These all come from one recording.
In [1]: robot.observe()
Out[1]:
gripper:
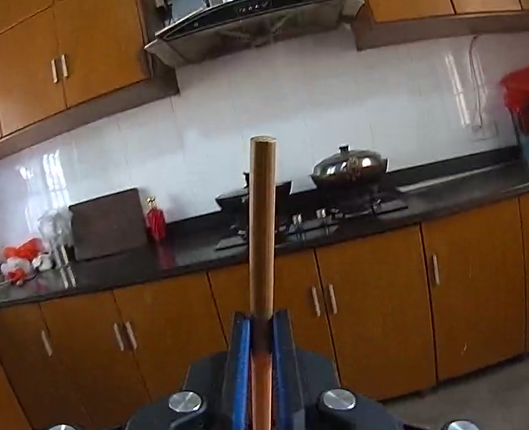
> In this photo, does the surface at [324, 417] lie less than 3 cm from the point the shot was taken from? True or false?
false
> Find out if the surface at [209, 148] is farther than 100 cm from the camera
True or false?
true
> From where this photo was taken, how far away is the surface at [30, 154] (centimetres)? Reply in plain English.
201 cm, roughly.
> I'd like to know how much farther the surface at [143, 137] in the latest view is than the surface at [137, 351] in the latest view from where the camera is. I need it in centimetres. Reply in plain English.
About 49 cm.
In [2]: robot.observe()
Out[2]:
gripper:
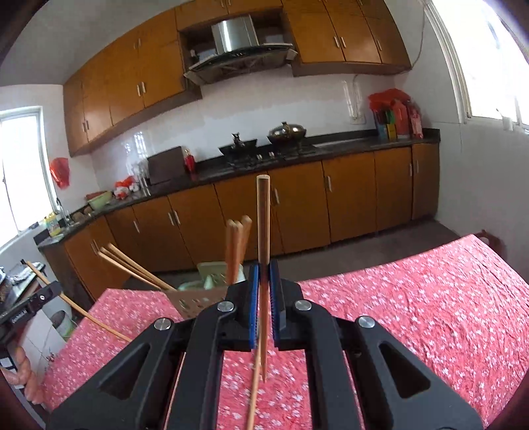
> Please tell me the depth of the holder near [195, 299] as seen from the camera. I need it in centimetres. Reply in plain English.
29 cm.
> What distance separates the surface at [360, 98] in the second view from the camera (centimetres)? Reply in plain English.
About 164 cm from the camera.
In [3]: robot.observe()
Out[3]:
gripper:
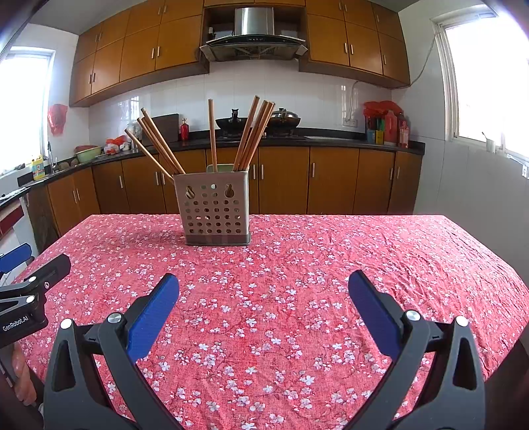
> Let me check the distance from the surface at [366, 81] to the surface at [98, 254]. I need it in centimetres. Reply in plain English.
Roughly 249 cm.
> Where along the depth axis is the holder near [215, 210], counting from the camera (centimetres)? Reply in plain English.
It's roughly 36 cm from the lens.
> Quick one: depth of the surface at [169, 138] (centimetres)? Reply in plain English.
Somewhere near 178 cm.
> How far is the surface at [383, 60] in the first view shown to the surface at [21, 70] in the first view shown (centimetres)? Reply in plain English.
roughly 174 cm
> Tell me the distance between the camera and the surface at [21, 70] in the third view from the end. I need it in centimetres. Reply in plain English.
156 cm from the camera.
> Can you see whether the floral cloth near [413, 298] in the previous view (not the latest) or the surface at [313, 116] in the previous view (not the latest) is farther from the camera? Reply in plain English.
That's the surface at [313, 116] in the previous view (not the latest).
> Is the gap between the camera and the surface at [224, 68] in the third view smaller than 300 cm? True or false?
true
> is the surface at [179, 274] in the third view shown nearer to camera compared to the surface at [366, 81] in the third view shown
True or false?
true
